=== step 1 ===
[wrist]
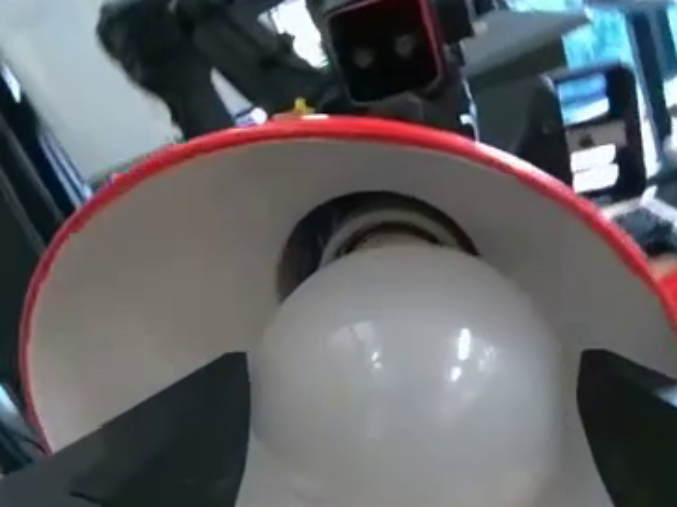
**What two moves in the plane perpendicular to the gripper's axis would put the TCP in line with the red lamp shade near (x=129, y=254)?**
0.056 m to the left and 0.017 m up, roughly.

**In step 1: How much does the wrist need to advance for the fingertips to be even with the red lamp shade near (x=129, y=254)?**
Around 0.017 m to go.

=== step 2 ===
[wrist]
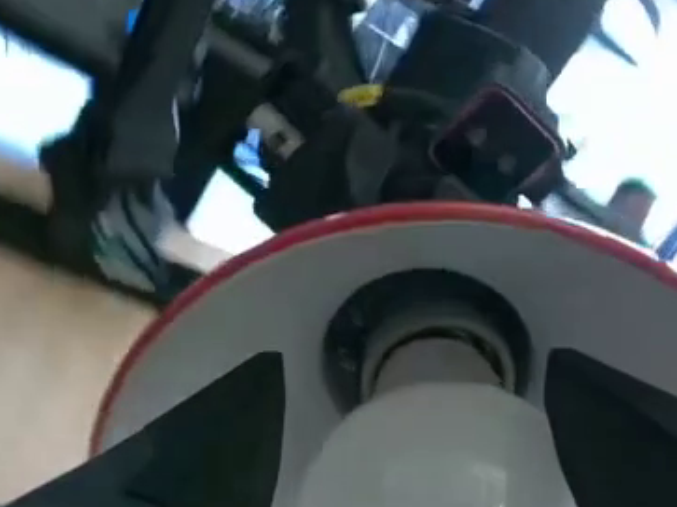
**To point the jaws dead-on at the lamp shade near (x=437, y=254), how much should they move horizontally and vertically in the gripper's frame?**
Shift 0.005 m to the right and 0.015 m up.

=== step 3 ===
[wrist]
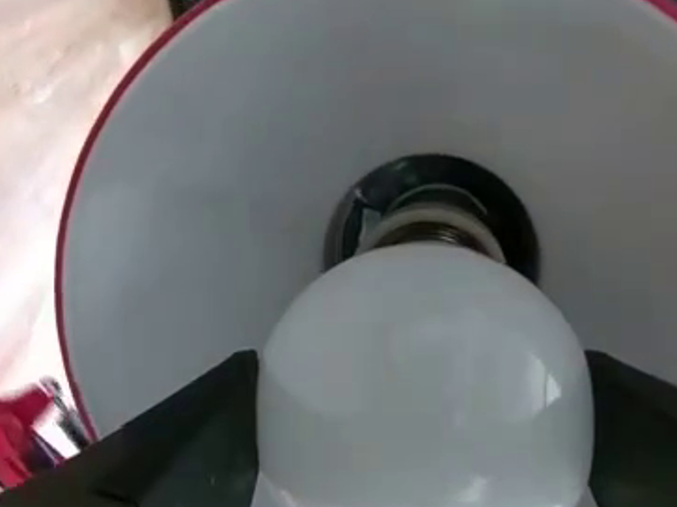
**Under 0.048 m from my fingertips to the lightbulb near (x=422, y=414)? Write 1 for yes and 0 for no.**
1

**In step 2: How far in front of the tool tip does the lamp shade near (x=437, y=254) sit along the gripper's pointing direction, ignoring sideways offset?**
0.023 m ahead.

